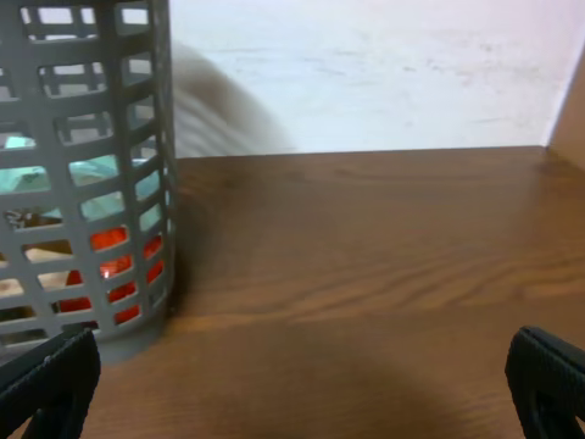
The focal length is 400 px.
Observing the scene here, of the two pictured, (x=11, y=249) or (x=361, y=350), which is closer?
(x=11, y=249)

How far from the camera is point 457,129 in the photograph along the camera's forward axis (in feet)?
2.112

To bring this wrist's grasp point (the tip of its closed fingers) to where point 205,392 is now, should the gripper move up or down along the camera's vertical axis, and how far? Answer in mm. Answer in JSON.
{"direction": "down", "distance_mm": 86}

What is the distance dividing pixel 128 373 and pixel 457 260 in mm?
320

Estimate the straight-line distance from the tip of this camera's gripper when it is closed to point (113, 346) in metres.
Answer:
0.042

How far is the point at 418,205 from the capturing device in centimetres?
49.9

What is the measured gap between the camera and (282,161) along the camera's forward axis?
602mm

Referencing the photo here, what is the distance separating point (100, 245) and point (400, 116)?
1.679 feet

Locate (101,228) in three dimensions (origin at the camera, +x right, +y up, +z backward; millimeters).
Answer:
(-104, -5, -218)

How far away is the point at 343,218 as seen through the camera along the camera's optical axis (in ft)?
1.544

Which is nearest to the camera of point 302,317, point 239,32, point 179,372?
point 179,372

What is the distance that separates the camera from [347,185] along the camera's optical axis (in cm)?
54.1

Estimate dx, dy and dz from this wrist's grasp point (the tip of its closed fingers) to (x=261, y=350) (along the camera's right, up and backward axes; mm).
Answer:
(-26, -67, -213)

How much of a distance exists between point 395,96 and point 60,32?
0.442 m

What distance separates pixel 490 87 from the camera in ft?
2.009

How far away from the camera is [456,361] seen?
11.80 inches

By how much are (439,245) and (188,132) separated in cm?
39.0

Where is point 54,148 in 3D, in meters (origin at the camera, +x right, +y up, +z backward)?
(-0.110, 0.033, -0.184)

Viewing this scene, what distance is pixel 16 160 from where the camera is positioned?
18.3 cm

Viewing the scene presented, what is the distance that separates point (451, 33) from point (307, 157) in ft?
0.902

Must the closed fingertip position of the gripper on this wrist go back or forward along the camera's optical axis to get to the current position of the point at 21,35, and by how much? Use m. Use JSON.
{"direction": "forward", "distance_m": 0.059}

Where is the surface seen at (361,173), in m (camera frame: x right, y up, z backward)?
(0.101, 0.067, -0.575)

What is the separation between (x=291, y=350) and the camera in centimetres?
30.8

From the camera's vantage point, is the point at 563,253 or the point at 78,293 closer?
the point at 78,293

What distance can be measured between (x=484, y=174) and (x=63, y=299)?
553 mm

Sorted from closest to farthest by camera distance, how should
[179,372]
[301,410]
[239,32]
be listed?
1. [301,410]
2. [179,372]
3. [239,32]

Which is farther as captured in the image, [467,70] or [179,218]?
[467,70]
